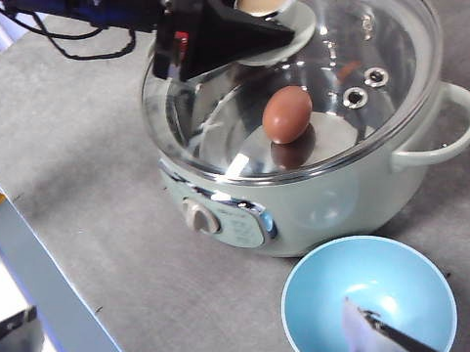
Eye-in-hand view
How far forward is the brown egg at (288, 112), measured from the fingertips along where the gripper points? Give it in inches.
Answer: 11.6 inches
what sideways move puts the gripper in line with the brown egg at (288, 112)? Give it in inches.
Answer: 3.3 inches to the right
In the wrist camera, up or down from the end effector centerline, how far is the brown egg at (288, 112)? Give it in inches.
Answer: 1.2 inches up
